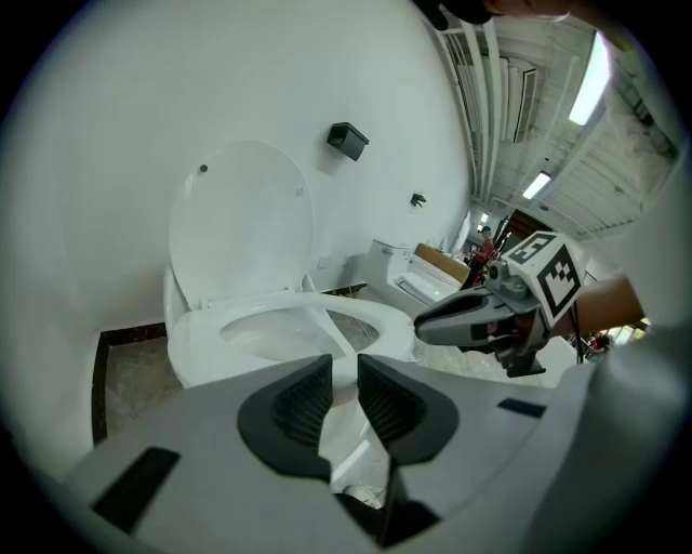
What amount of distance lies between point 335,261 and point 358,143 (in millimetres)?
742

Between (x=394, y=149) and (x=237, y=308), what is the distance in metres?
1.28

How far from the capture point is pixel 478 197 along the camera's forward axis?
332.8 cm

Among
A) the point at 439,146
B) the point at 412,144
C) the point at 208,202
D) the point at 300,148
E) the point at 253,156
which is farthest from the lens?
the point at 439,146

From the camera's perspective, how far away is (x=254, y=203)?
35.5 centimetres

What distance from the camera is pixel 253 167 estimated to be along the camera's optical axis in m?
0.32

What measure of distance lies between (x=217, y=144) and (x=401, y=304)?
110.7 cm

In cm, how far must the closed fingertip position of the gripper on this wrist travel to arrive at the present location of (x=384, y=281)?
99.3

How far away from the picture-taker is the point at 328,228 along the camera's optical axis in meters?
0.95

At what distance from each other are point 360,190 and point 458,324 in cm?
100.6

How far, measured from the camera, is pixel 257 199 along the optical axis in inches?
14.05

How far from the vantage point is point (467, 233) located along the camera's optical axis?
5.31 metres

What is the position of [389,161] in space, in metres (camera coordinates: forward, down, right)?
(0.978, -0.796, 0.315)

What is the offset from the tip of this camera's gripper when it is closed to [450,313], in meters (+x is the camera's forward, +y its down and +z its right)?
(0.090, -0.002, 0.138)

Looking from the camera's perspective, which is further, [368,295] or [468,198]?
[468,198]

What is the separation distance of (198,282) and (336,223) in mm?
805

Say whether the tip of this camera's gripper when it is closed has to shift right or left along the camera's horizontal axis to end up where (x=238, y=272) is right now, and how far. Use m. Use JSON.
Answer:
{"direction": "left", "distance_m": 0.282}

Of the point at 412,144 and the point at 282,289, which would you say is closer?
the point at 282,289

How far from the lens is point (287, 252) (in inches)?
18.35

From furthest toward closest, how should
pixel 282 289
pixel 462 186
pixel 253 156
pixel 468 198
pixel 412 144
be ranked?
pixel 468 198, pixel 462 186, pixel 412 144, pixel 282 289, pixel 253 156

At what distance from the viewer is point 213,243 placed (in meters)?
0.31

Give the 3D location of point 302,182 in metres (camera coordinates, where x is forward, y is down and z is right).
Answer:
(0.418, -0.266, -0.119)

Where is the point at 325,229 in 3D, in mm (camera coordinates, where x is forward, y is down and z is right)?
(941, -274, -109)

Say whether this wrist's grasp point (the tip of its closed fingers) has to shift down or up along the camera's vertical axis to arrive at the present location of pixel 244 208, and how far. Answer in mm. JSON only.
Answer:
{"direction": "up", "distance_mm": 217}

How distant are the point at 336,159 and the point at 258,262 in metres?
0.67

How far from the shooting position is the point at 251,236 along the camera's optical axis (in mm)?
379

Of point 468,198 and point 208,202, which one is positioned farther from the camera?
point 468,198
